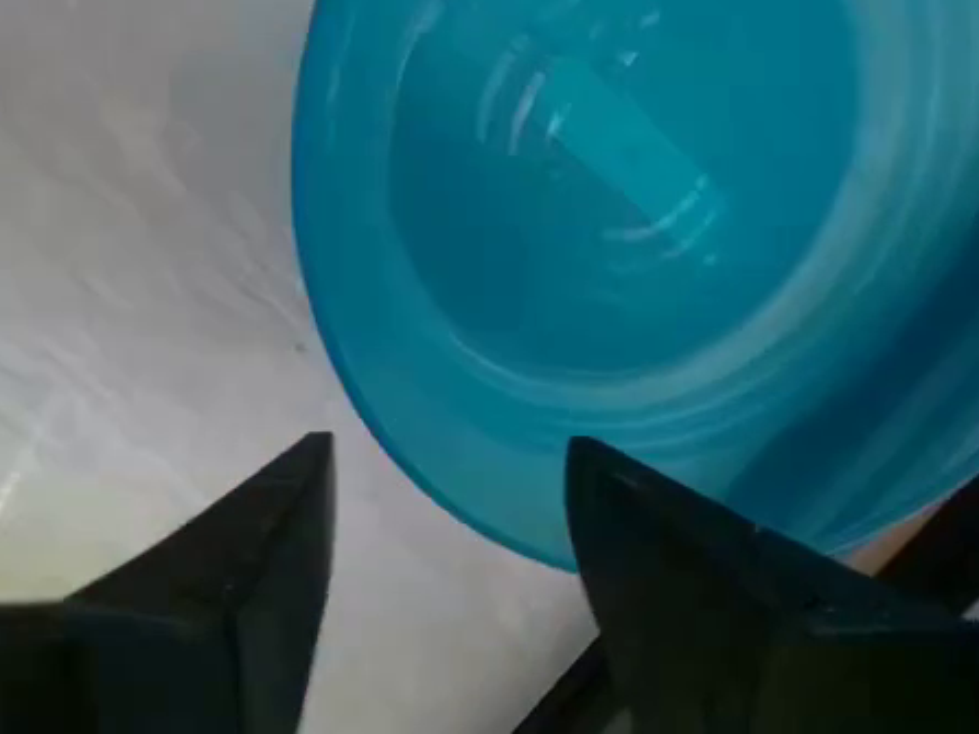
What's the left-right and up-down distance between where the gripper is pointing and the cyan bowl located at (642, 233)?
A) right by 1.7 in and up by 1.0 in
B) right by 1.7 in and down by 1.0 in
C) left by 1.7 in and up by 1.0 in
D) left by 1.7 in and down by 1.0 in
A
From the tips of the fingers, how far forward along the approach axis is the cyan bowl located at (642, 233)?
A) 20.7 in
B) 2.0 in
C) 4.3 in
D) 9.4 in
B
